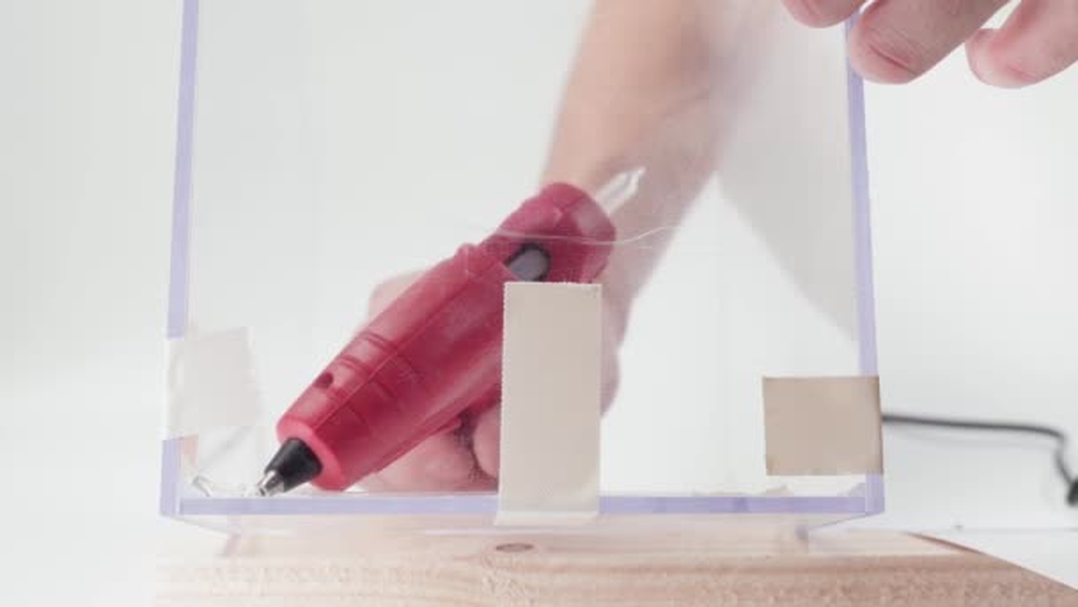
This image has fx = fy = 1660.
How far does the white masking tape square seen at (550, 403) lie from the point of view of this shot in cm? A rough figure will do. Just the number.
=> 50
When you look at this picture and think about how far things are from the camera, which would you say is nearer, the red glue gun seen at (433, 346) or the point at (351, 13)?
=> red glue gun seen at (433, 346)
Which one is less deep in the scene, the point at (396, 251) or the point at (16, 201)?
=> point at (396, 251)
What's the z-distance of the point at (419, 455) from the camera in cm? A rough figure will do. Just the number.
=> 52
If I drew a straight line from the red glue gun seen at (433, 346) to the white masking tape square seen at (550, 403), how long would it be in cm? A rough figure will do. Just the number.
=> 4
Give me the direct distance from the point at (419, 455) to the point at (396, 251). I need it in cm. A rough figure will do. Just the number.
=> 8
